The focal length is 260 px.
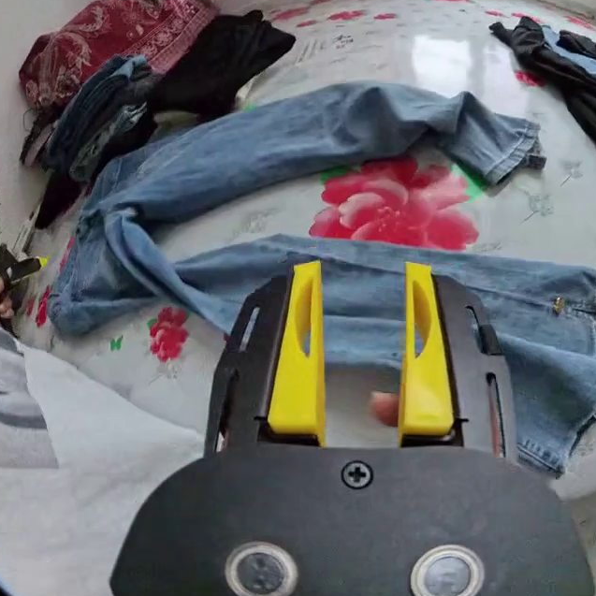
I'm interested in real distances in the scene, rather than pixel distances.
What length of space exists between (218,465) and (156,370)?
377 millimetres

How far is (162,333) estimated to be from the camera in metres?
0.39

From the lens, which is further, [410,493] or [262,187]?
[262,187]

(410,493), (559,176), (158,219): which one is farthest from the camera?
(158,219)

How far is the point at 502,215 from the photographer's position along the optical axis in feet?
0.83

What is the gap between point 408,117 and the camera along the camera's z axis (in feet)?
0.91

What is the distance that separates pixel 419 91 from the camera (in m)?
0.29

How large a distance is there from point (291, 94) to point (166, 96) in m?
0.35

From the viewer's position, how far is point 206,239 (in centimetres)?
41.4

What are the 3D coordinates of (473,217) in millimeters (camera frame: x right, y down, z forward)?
(218, -99, 268)

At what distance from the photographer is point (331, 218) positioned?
1.117 ft

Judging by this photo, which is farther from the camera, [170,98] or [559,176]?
[170,98]

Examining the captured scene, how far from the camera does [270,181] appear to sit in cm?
39.7

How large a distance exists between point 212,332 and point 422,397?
1.063ft

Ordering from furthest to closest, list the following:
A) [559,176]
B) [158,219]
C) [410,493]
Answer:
[158,219] > [559,176] > [410,493]

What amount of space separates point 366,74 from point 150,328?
2.214 feet

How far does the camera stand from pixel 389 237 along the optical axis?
30.1 centimetres

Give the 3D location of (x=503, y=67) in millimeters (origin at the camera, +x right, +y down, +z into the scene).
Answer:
(462, -545, 331)

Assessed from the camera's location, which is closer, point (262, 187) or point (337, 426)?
point (337, 426)

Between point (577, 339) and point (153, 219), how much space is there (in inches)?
26.28

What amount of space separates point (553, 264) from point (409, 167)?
0.783 feet

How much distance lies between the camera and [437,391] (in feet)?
0.20

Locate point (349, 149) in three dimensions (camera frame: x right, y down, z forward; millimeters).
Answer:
(71, -222, 347)
